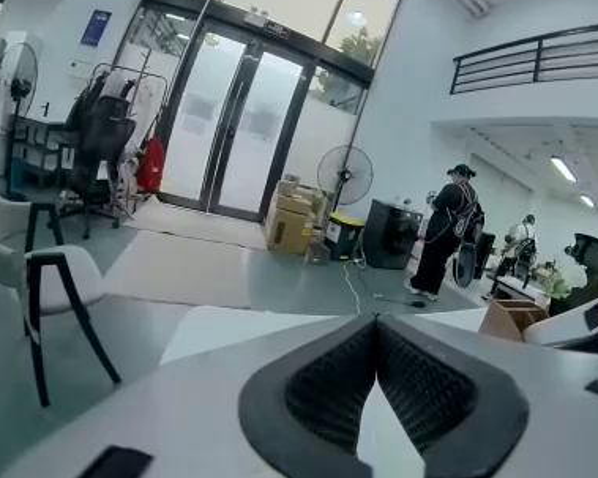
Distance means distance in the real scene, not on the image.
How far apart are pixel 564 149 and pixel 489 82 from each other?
1.648 meters

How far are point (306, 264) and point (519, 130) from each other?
146.74 inches

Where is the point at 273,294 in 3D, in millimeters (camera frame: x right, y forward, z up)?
(-212, 2012, -450)

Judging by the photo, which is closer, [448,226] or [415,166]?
[448,226]

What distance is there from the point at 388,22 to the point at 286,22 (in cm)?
174.2

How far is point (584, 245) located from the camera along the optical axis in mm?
683

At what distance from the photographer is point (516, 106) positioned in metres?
1.752

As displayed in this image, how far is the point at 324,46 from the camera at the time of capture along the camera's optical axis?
9.043ft

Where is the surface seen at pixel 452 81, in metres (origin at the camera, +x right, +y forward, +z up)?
(2.528, 2.960, 2.749)

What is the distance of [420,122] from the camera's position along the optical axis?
319.9cm

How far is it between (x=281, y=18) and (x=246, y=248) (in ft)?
10.212

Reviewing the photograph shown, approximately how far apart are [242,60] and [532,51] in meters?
3.946

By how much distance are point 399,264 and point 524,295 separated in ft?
5.492

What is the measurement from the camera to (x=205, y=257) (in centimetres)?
226.4

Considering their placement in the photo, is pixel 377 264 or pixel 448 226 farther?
pixel 377 264

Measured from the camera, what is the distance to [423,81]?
294.4 centimetres

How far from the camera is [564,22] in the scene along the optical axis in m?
0.958

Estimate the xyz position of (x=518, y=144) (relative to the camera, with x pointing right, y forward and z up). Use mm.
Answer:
(3861, 2843, 1636)

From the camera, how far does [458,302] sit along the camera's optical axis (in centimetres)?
269.6

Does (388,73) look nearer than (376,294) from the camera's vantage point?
No

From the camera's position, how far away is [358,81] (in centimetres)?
305.1
